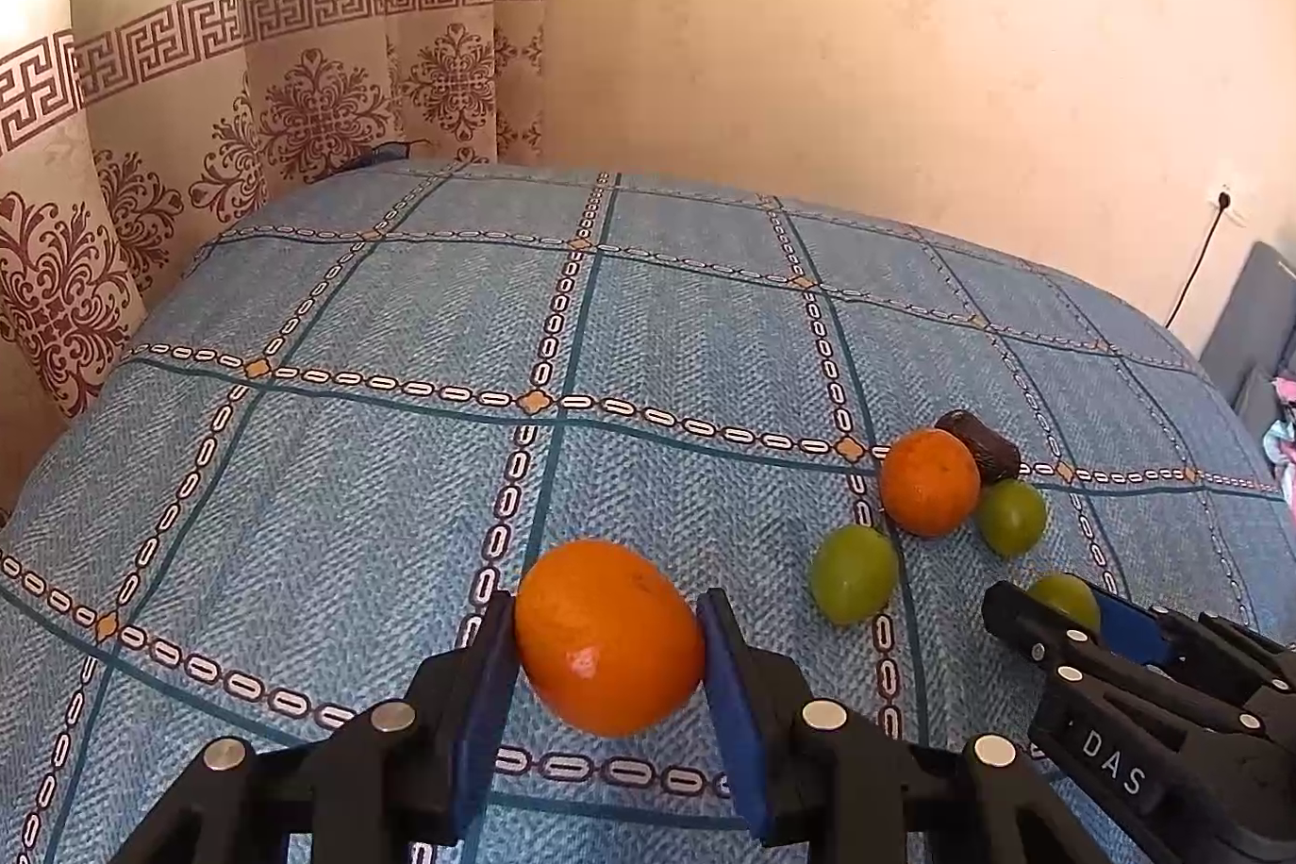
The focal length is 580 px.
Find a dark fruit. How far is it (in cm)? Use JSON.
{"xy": [999, 458], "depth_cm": 19.2}
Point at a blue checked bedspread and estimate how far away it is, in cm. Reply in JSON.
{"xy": [417, 377], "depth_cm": 22.5}
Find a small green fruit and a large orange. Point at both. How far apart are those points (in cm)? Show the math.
Small green fruit: at (852, 577), depth: about 16.0 cm
Large orange: at (611, 641), depth: about 9.9 cm
Offset across the image: about 7.2 cm
Depth offset = 16.0 - 9.9 = 6.1 cm
Straight-line distance = sqrt(offset across the image^2 + depth offset^2) = sqrt(7.2^2 + 6.1^2) = 9.4 cm
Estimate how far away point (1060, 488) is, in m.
0.214
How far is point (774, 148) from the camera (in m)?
0.913
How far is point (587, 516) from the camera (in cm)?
18.6
